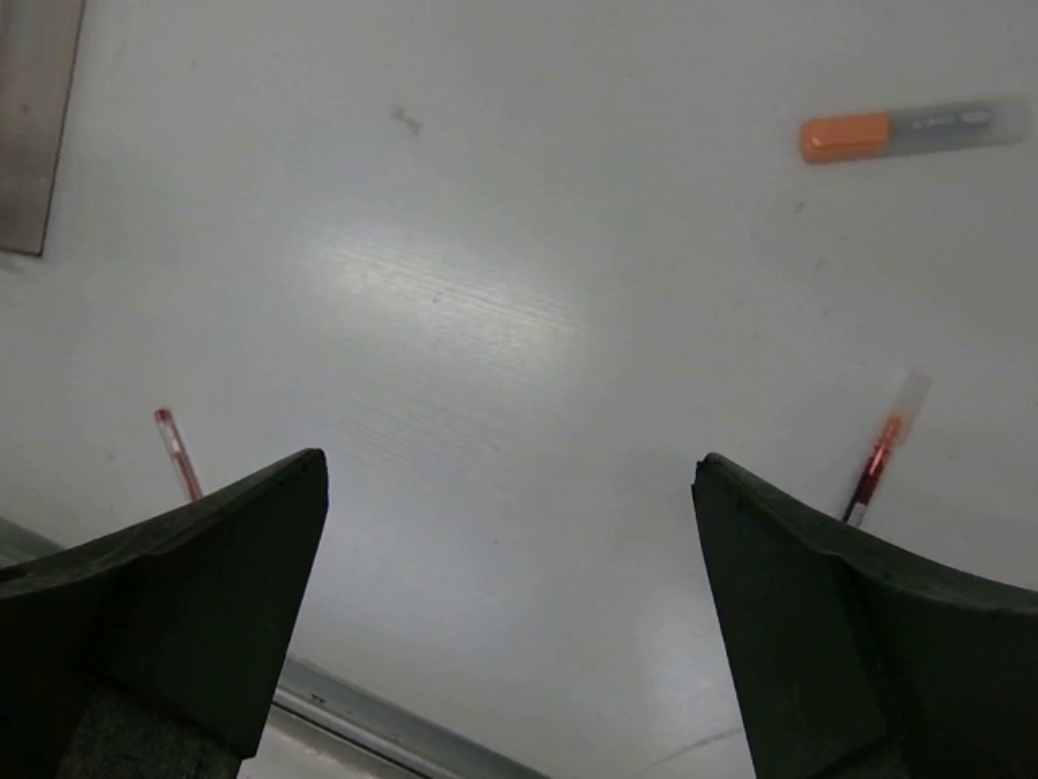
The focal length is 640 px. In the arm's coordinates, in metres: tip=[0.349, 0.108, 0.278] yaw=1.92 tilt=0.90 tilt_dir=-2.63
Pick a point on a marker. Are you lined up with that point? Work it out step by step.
Marker: at (982, 122)
Going straight down, the gripper lands at: (610, 418)
Offset right in the picture: about 0.213 m
Offset up in the picture: about 0.172 m
Picture right, in the arm's axes = (cos(yaw), sin(yaw)) = (cos(1.92), sin(1.92)) = (-0.342, 0.940)
Picture up, in the arm's axes = (-sin(yaw), cos(yaw)) = (-0.940, -0.342)
Move = offset right * picture right + offset up * picture up = 0.213 * (-0.342, 0.940) + 0.172 * (-0.940, -0.342) = (-0.235, 0.141) m
Target = tip + move = (0.349, 0.108) + (-0.235, 0.141) = (0.114, 0.249) m
Length of the move = sqrt((-0.235)^2 + 0.141^2) = 0.274 m
Lined up (within 0.02 m)? 0.274 >= 0.02, so no
